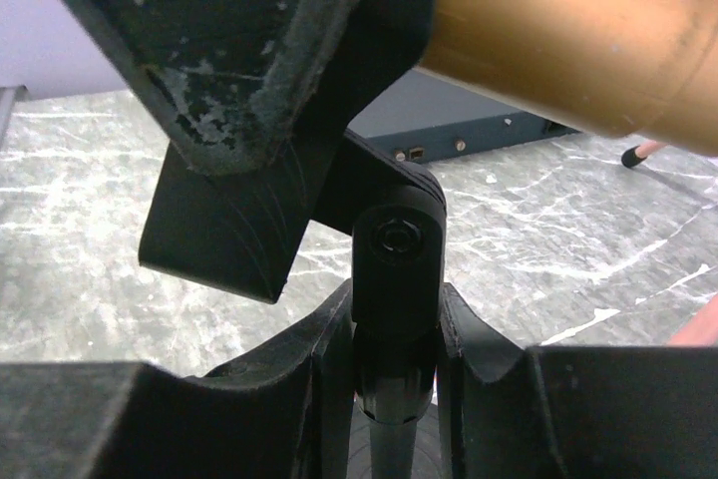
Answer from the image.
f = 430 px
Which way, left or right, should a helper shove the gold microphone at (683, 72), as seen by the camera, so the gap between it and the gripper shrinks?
left
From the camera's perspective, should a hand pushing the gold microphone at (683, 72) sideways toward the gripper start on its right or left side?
right
